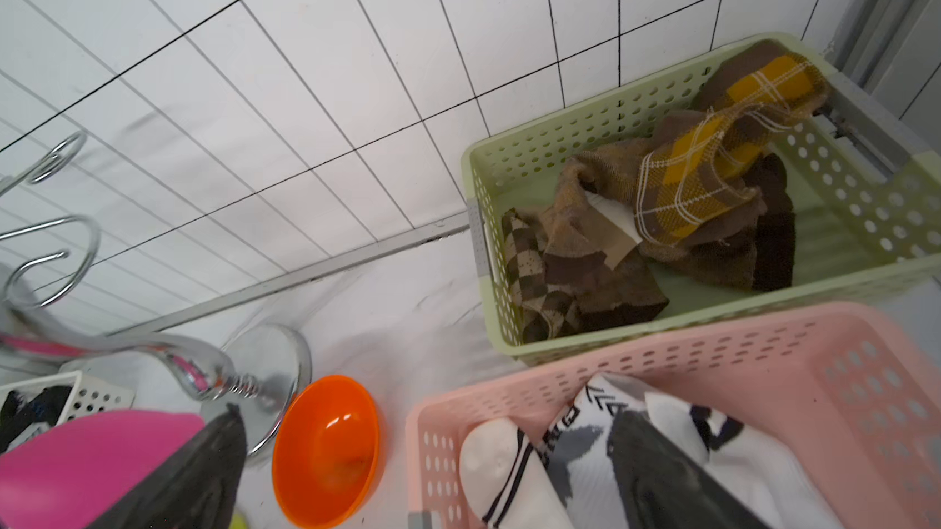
the green basket @ (859,234) lateral offset from jaws:
331 mm right
tool tip to the green basket @ (859,234) along axis:
190 mm
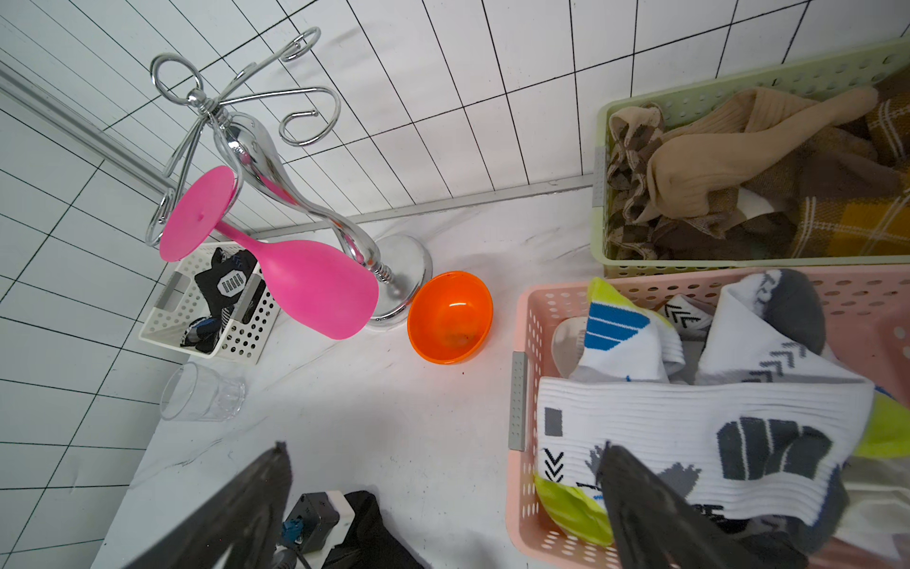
the pink perforated basket @ (535,327) lateral offset from jaws:
97 mm right
tool tip to the pink perforated basket @ (535,327) along axis:
222 mm
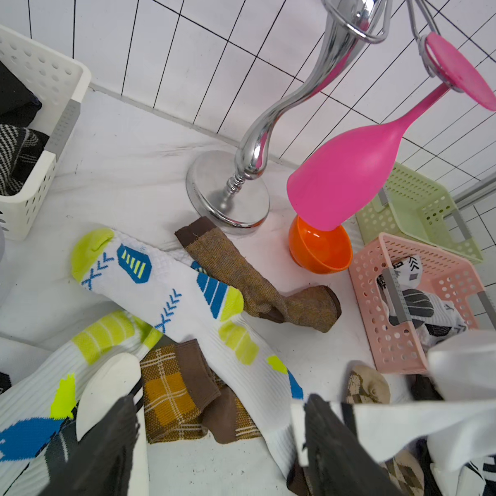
the blue-and-yellow printed white sock @ (169,292) lateral offset from jaws:
46 mm left
tool tip to the white basket @ (40,180) along axis:
184 mm
